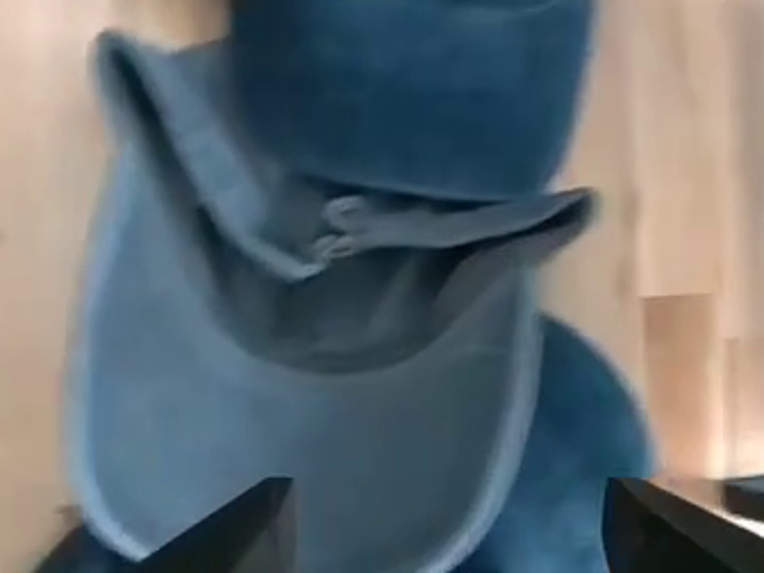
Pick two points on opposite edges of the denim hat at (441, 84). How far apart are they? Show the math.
True size ≈ 14.8 cm
Endpoints: (237, 84), (580, 84)
Apparent size = 580 - 237 = 343 px
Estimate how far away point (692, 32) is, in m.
0.351
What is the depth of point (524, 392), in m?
0.258
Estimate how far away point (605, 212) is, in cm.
34.4
